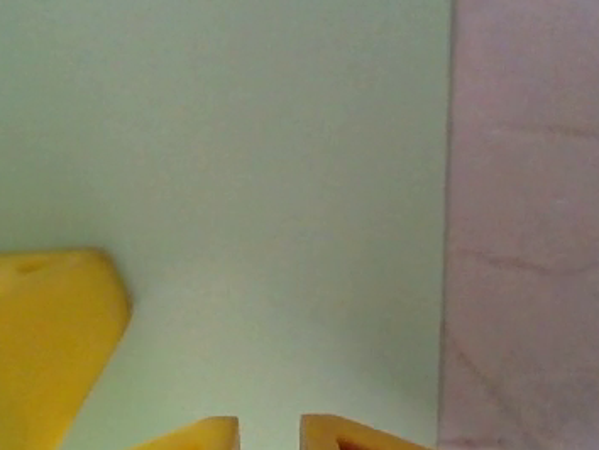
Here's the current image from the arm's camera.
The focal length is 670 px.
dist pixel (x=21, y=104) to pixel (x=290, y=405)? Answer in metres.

0.069 metres.

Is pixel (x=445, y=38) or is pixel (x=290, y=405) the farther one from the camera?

Pixel (x=290, y=405).

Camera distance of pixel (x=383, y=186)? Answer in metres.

0.086 metres.

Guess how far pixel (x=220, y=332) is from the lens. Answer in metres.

0.118 metres.

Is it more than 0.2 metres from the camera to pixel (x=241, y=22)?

Nope.

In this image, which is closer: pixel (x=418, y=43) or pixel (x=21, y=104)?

Pixel (x=418, y=43).

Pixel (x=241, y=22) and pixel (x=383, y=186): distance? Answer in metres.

0.029 metres.

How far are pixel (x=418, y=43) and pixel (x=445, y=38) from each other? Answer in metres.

0.003 metres.

